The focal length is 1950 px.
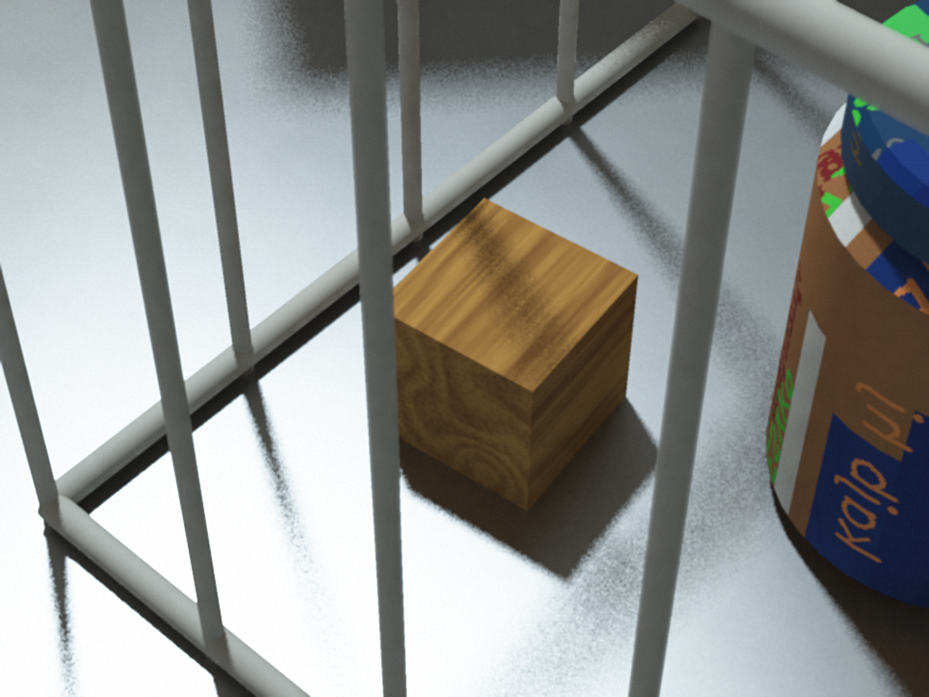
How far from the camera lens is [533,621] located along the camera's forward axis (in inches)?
14.69

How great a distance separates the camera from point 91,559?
1.240 feet

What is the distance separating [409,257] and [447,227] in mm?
13

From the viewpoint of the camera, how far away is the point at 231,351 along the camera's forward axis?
408mm

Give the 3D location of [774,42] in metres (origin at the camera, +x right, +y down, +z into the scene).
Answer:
(0.027, -0.026, 0.169)

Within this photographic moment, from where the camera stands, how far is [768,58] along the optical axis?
1.583 feet

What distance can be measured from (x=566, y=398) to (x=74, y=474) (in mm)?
99

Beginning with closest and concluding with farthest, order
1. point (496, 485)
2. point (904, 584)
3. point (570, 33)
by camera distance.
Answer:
point (904, 584) → point (496, 485) → point (570, 33)

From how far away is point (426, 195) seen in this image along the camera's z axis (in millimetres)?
441

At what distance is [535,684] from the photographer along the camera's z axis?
1.193ft

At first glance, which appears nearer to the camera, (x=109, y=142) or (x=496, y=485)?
(x=496, y=485)

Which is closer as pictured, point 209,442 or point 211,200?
point 209,442

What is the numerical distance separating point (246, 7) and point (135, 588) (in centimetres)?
18.2

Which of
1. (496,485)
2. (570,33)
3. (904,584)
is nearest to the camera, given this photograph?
(904,584)

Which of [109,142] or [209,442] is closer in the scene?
[209,442]

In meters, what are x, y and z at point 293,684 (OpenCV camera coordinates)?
(-0.031, 0.061, 0.356)

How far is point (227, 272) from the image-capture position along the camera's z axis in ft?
1.281

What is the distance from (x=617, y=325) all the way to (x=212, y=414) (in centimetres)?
8.7

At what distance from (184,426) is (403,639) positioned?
0.049 meters

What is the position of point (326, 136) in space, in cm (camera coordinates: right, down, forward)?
(-3.3, -5.0, 46.3)

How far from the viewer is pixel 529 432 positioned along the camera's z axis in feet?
1.220

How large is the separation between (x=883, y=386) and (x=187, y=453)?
4.67 inches

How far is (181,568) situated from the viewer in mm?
381
